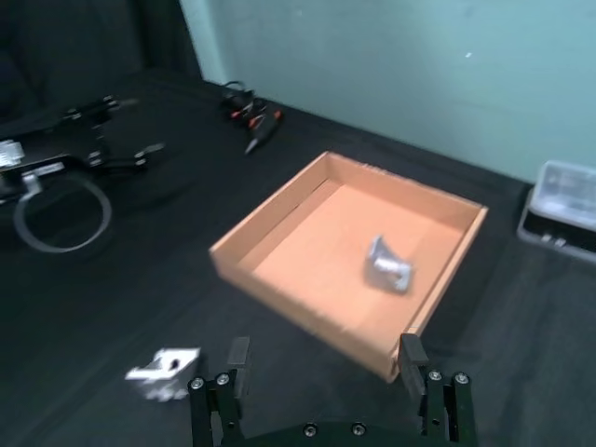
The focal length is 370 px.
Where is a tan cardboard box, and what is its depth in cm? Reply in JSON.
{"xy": [278, 228], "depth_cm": 42.7}
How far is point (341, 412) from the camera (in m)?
0.280
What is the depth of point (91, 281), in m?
0.389
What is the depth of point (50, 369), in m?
0.321
